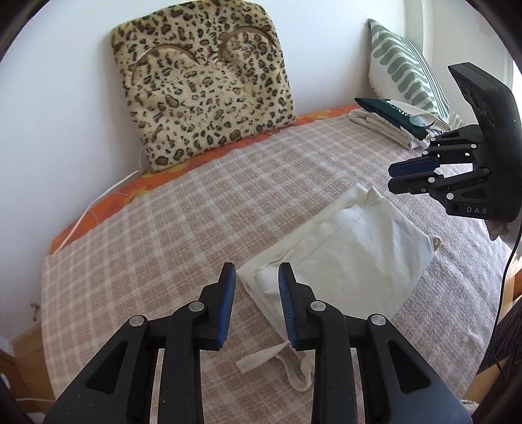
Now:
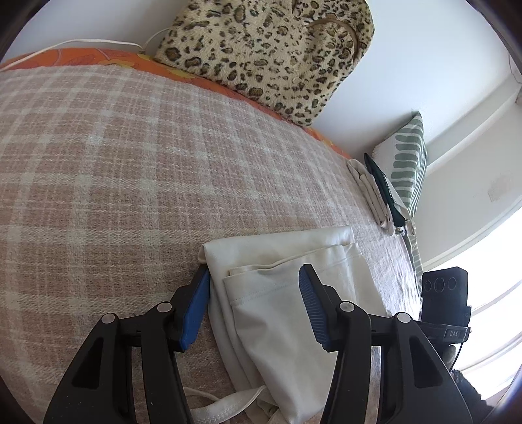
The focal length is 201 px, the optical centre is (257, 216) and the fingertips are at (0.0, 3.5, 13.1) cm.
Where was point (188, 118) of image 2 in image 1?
[200, 199]
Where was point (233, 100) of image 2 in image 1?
[222, 158]
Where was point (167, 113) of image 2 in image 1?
[187, 206]
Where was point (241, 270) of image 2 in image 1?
[260, 269]
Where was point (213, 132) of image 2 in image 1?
[221, 196]
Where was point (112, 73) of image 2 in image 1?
[138, 205]
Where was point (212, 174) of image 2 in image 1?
[233, 225]
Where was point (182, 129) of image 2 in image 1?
[201, 211]
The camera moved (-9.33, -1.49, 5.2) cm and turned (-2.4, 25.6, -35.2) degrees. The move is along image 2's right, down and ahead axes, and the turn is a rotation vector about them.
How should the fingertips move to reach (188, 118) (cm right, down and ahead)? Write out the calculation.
In image 1: (200, 199)
Lens distortion: too large to triangulate
Depth by eye ≈ 18.5 cm
Right of the camera ≈ -7.3 cm
Down from the camera ≈ -10.3 cm
Offset = (right, down, depth) - fingertips = (-7.3, -10.3, 18.5) - (0.0, 3.5, 13.1) = (-7.3, -13.8, 5.4) cm
If I closed now, would that point be between the fingertips? no
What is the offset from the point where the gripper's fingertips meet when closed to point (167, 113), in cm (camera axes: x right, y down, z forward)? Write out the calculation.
In image 1: (187, 206)
Lens distortion: too large to triangulate
Depth by eye ≈ 16.9 cm
Right of the camera ≈ -9.1 cm
Down from the camera ≈ -10.4 cm
Offset = (right, down, depth) - fingertips = (-9.1, -10.4, 16.9) - (0.0, 3.5, 13.1) = (-9.1, -13.9, 3.8) cm
If I closed now, would that point be between the fingertips? no
